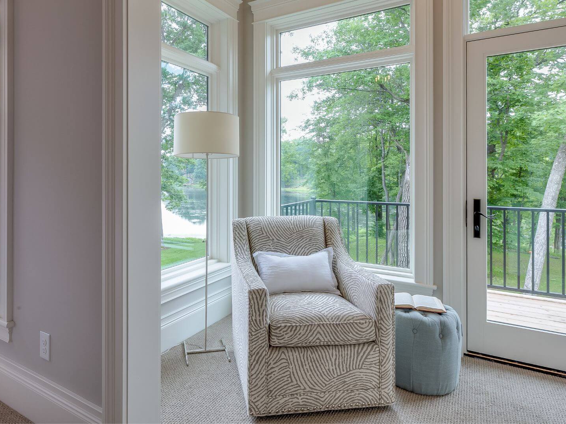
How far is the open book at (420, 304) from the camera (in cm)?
202.5
